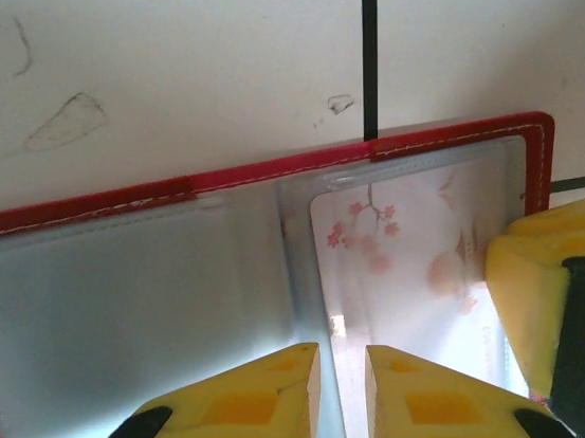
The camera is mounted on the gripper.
Which side of the tiles at pixel (213, 51) is the midpoint between the tiles at pixel (213, 51) and the blossom-printed credit card at pixel (402, 247), right or left? Right
Is the card holder at pixel (455, 133) closer to the right or left edge of the photo? Right
If x-coordinates increased from the right edge toward the left edge, would the tiles at pixel (213, 51) have a higher x-coordinate than the blossom-printed credit card at pixel (402, 247)? Yes
